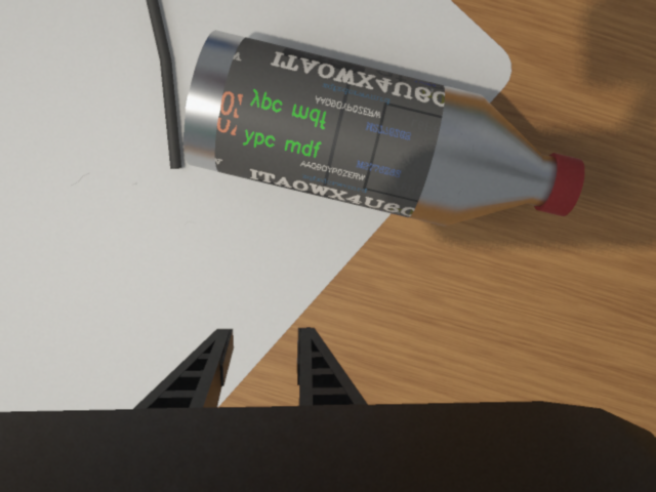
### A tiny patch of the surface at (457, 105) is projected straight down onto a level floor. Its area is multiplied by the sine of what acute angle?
46 deg

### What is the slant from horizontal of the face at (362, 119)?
10 deg

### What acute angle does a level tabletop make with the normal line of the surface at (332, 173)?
51 deg

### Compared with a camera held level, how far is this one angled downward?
83 deg

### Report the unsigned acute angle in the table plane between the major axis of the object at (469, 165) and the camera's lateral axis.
13 deg

